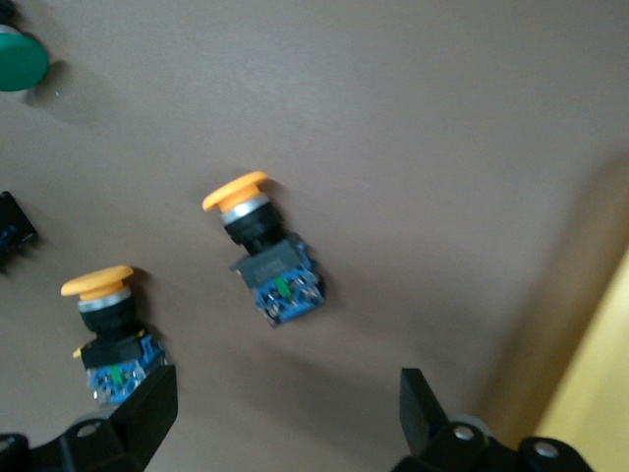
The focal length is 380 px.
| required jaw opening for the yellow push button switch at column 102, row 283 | 16mm |
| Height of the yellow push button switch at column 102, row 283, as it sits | 36mm |
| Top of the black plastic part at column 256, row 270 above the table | 26mm |
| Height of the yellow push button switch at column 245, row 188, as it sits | 30mm |
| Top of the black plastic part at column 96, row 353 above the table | 29mm |
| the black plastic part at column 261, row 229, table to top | 28mm |
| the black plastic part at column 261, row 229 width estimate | 28mm |
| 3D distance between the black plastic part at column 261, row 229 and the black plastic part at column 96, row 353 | 124mm |
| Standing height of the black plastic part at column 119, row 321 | 31mm |
